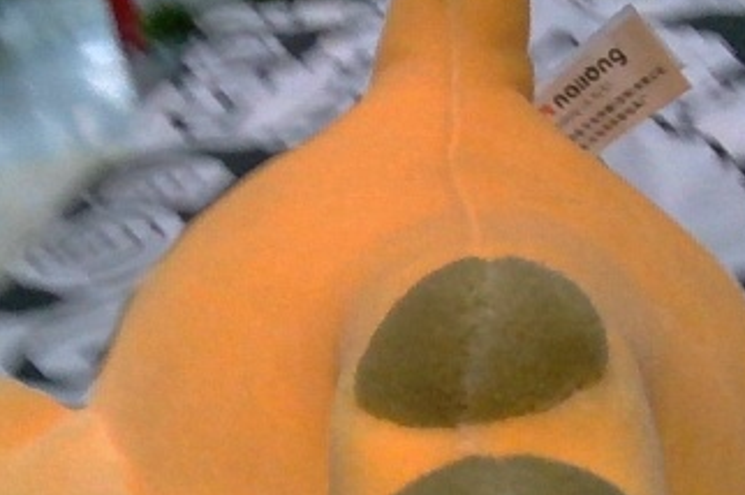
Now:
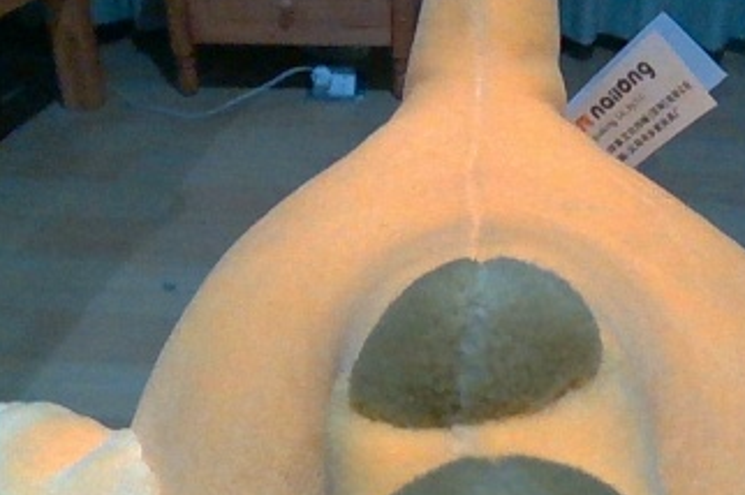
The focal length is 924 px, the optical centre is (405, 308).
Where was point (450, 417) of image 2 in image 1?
moved
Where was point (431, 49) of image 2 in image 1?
moved
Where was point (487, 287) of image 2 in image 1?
moved
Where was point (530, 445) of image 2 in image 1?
moved
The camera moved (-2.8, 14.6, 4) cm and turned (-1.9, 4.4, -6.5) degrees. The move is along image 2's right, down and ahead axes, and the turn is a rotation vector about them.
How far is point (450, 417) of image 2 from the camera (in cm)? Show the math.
In image 1: it moved, so can't triangulate
Depth ≈ 7.3 cm
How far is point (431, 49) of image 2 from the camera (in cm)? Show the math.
In image 1: it moved, so can't triangulate
Depth ≈ 17.4 cm
